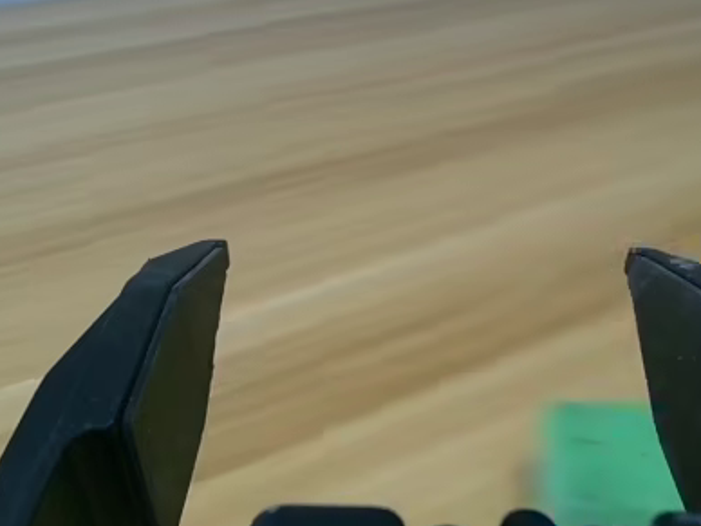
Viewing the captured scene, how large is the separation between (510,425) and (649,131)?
30.7 cm

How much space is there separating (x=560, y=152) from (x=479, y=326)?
197 mm

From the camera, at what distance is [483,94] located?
56.8 centimetres

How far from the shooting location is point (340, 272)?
35.9cm

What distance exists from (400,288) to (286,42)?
456 mm

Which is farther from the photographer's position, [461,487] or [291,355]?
[291,355]

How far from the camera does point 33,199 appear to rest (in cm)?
45.0

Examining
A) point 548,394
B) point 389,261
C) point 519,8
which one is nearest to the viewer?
point 548,394

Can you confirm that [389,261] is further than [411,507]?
Yes

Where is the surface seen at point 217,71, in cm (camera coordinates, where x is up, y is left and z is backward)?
(17.8, 12.3, -65.4)

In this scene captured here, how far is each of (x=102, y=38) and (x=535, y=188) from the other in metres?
0.550

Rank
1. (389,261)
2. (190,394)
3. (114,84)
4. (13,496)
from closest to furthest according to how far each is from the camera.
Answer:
(13,496) → (190,394) → (389,261) → (114,84)

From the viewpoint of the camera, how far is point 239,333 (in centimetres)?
32.3

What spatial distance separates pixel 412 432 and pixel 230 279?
139 millimetres

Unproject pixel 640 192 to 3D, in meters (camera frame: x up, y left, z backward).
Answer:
(0.042, -0.172, -0.411)

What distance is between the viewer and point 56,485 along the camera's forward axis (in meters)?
0.073

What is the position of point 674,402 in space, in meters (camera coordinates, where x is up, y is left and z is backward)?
(-0.020, -0.047, -0.101)

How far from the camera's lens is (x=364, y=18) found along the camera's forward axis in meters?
0.795

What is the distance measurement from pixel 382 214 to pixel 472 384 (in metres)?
0.148

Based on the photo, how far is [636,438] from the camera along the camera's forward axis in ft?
0.673

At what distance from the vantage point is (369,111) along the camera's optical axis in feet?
1.796

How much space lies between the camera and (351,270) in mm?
361

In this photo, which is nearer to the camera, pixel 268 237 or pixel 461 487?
pixel 461 487
